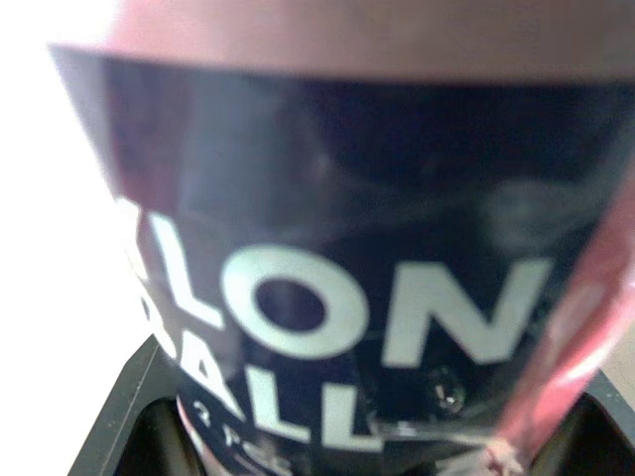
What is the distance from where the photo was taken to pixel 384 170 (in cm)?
4.1

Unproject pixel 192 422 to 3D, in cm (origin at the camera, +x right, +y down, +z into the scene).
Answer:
(-2.1, 3.1, 6.4)

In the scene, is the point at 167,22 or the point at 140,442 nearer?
the point at 167,22

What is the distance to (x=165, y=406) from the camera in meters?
0.063

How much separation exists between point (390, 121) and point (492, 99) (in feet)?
0.033

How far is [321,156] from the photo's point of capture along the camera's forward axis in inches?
1.60

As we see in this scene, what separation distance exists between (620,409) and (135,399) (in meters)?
0.077

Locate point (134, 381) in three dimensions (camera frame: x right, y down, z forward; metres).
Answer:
(-0.031, 0.024, 0.064)

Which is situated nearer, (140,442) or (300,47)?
(300,47)

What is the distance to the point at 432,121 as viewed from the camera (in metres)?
0.038

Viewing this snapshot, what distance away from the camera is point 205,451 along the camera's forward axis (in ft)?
0.221

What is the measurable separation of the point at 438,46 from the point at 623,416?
2.45 inches

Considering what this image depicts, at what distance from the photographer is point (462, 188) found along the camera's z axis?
4.1 cm

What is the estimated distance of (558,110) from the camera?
0.126 ft

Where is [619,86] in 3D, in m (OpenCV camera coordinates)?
(0.030, -0.015, 0.038)

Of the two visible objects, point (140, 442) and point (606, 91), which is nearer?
point (606, 91)

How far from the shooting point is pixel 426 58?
0.120 feet

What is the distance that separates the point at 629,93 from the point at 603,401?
48 millimetres

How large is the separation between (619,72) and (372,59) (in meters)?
0.025

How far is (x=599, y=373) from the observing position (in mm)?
65

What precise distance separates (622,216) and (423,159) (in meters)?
0.028
